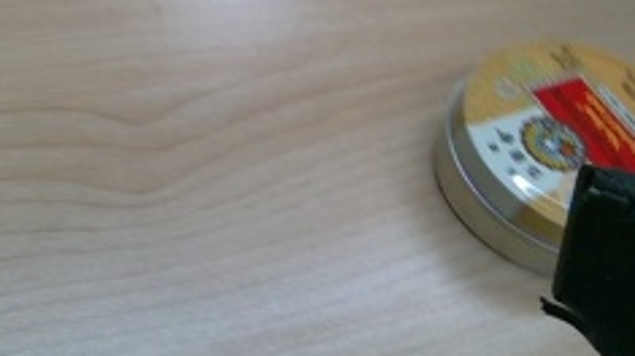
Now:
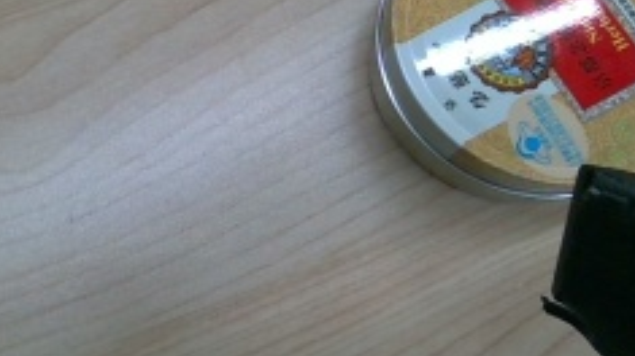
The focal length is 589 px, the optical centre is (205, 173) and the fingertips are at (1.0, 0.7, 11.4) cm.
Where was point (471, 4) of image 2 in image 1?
[523, 108]
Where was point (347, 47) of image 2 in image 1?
[416, 144]
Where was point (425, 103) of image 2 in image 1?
[493, 168]
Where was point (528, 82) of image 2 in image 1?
[570, 165]
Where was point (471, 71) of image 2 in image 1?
[526, 152]
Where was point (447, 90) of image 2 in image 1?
[509, 162]
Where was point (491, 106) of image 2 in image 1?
[544, 178]
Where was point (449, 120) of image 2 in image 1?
[513, 182]
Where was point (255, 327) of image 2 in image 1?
[336, 350]
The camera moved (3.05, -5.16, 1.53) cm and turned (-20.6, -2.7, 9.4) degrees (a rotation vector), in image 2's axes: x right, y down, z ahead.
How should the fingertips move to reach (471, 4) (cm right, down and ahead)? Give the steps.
In image 1: (523, 108)
Lens distortion: small
With the camera's turn undone = (523, 108) rotated by (20.6, 2.7, -9.4) degrees = (570, -197)
Disparity in y = -197 - 4 = -201 px
Pixels from centre = -197 - 173 = -370 px
Depth = (focal length × move down - pixels from centre × move ahead) / disparity = (589 × (-5.16) - (-370) × 1.53) / (-201) = (-3039.24 - (-566.1)) / (-201) = -2473.14 / (-201) = 12.3 cm
Right of the camera = (x - centre x) × depth / focal length = (471 - 205) × 12.3 / 589 = 5.6 cm
Down from the camera = (y - centre y) × depth / focal length = (4 - 173) × 12.3 / 589 = -3.5 cm
From the fingertips = (right, down, depth) - fingertips = (5.6, -3.5, 12.3) - (1.0, 0.7, 11.4) = (4.6, -4.2, 0.9) cm
Between the fingers? no
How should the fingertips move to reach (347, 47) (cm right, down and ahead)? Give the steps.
In image 1: (416, 144)
Lens distortion: small
With the camera's turn undone = (416, 144) rotated by (20.6, 2.7, -9.4) degrees = (444, -127)
Disparity in y = -127 - 47 = -174 px
Pixels from centre = -127 - 173 = -300 px
Depth = (focal length × move down - pixels from centre × move ahead) / disparity = (589 × (-5.16) - (-300) × 1.53) / (-174) = (-3039.24 - (-459)) / (-174) = -2580.24 / (-174) = 14.8 cm
Right of the camera = (x - centre x) × depth / focal length = (347 - 205) × 14.8 / 589 = 3.6 cm
Down from the camera = (y - centre y) × depth / focal length = (47 - 173) × 14.8 / 589 = -3.2 cm
From the fingertips = (right, down, depth) - fingertips = (3.6, -3.2, 14.8) - (1.0, 0.7, 11.4) = (2.6, -3.9, 3.4) cm
Between the fingers? no
